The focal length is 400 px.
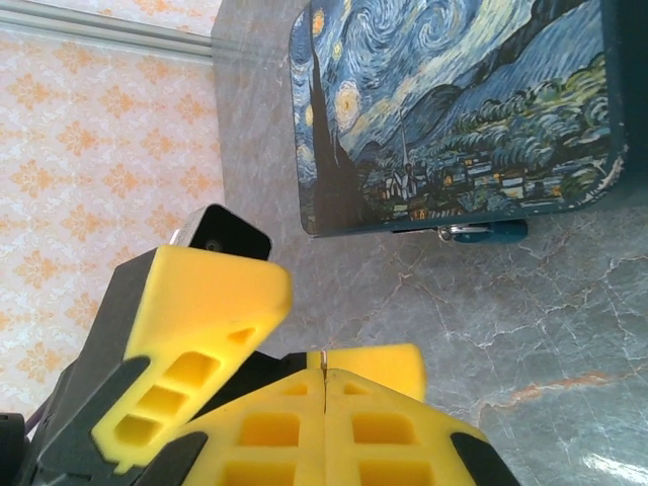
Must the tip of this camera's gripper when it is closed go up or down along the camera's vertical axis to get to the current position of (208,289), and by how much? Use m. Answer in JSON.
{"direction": "up", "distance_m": 0.023}

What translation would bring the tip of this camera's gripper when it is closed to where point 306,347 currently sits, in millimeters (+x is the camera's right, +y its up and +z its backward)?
(-23, -79, -326)

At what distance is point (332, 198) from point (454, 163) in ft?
0.27

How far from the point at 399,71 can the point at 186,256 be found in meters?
0.11

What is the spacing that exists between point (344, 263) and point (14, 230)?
0.56 metres

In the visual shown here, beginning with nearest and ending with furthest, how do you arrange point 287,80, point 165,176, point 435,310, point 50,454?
point 50,454 < point 435,310 < point 287,80 < point 165,176

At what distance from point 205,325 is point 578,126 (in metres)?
0.10

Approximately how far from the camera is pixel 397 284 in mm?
280

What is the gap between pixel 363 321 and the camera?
0.32m

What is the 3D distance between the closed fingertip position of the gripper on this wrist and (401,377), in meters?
0.05

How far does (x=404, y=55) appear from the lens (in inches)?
5.87

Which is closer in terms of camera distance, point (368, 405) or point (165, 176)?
point (368, 405)

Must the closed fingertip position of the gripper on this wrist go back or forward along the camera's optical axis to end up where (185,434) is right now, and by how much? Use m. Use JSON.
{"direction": "back", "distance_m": 0.030}

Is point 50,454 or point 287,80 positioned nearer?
point 50,454

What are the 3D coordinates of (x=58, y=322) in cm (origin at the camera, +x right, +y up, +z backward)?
(-41.9, -12.8, -60.9)

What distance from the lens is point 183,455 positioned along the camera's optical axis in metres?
0.06

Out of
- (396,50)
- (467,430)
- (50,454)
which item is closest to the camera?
(467,430)

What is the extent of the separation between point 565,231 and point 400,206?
0.08 meters

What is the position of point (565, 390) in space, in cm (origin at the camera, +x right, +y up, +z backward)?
(10.8, -6.8, -17.8)

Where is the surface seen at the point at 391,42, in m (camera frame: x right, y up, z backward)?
(0.025, 0.078, -0.156)

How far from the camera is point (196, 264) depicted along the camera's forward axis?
10.1cm

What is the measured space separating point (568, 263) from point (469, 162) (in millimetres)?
85

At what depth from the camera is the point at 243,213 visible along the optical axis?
1.919ft

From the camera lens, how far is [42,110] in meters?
0.63

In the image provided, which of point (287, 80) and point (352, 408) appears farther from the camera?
point (287, 80)

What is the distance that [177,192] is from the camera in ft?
2.35

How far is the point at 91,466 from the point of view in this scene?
3.83 inches
